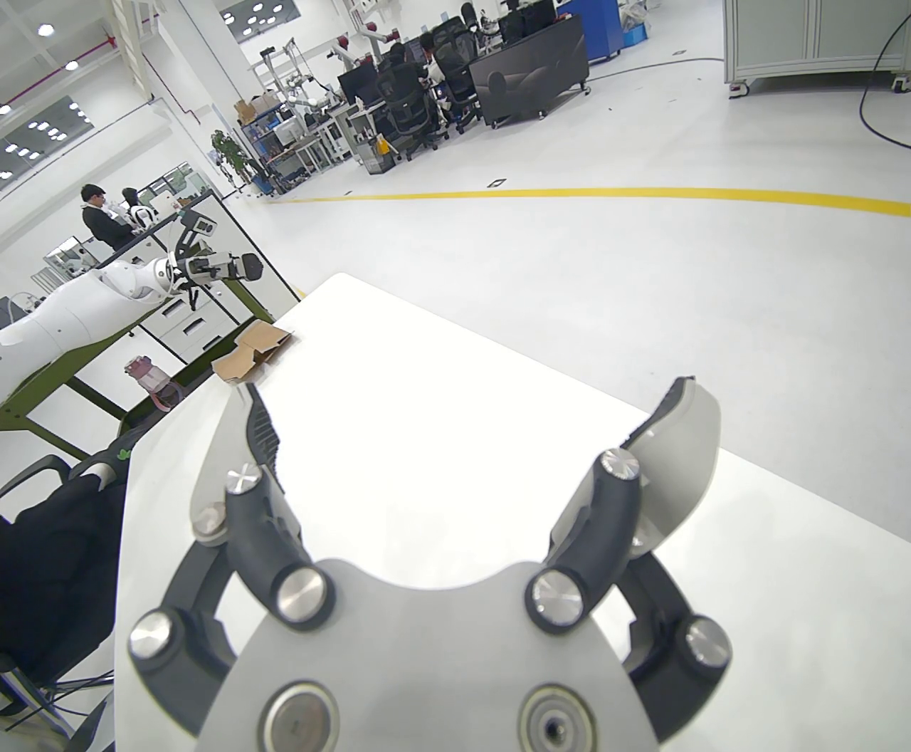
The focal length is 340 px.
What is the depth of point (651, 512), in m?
0.075
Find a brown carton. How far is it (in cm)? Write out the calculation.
Location: (260, 340)
Opposite edges: (222, 378), (274, 326)
Span in pixels = √((274 − 222)² + (378 − 326)²) = 74 px
True span ≈ 14.1 cm
Depth = focal length × true span / span in pixels = 340 × 14.1 / 74 = 64.8 cm
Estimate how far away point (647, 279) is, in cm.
126.8
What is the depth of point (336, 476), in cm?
39.6
